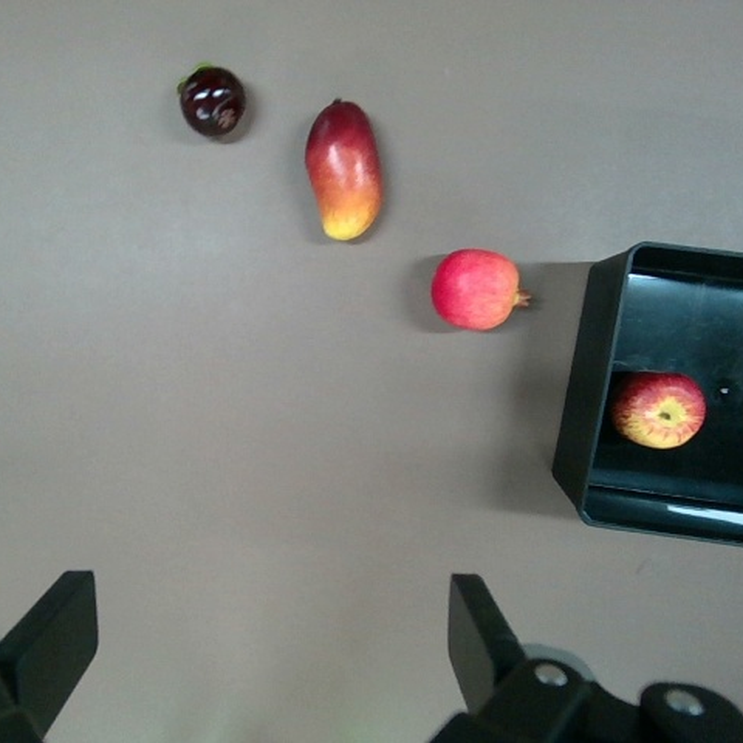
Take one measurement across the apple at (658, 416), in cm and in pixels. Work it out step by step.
True size ≈ 6.8 cm
Opposite edges: (658, 372), (658, 448)
Size in the image = 448 - 372 = 76 px
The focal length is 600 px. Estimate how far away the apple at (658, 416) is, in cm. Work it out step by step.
Depth = focal length * true size / size in the image = 600 * 6.8 / 76 = 53.7 cm
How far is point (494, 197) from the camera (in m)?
0.578
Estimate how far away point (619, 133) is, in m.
0.562
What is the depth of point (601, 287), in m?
0.542
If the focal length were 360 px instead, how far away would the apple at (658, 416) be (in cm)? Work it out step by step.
Depth = focal length * true size / size in the image = 360 * 6.8 / 76 = 32.2 cm
